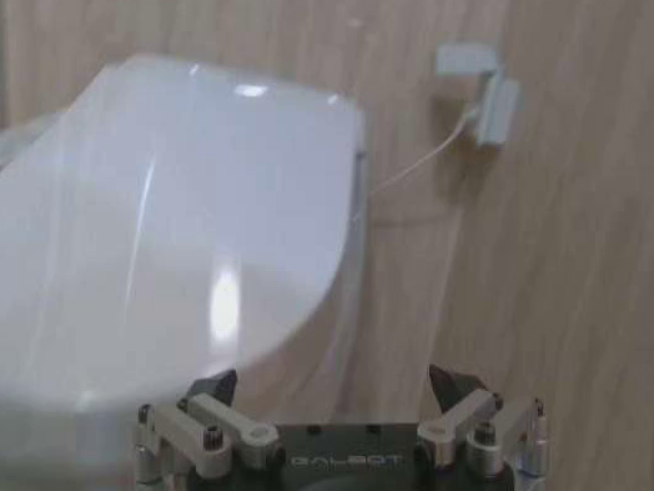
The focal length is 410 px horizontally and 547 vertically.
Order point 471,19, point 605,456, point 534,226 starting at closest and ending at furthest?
point 605,456 < point 534,226 < point 471,19

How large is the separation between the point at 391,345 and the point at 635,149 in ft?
1.810

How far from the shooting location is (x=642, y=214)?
1.457 ft

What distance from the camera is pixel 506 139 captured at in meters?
0.786

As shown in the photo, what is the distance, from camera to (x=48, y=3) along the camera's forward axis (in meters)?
0.819

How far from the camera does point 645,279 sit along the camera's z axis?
0.425m

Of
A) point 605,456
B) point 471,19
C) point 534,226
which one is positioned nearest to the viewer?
point 605,456

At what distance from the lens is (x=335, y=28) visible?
834 mm

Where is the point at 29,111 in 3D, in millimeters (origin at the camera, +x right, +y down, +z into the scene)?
(-634, -214, 841)

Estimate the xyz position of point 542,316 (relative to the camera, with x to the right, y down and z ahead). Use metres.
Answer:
(0.324, 0.080, 0.607)

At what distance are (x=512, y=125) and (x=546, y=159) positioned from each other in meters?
0.143

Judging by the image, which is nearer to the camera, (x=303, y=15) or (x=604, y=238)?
(x=604, y=238)

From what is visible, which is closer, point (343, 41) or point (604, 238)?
point (604, 238)

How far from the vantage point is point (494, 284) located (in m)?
0.776

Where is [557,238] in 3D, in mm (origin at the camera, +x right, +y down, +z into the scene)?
(341, -9, 599)

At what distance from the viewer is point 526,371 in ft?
2.055

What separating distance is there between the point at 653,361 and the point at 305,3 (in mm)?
729

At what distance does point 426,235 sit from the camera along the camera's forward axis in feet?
2.854

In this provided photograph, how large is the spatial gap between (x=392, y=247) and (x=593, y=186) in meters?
0.411

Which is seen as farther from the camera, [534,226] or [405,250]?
[405,250]

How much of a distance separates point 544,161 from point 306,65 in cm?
47.6

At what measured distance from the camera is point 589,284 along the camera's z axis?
512mm

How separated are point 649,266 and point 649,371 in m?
0.082
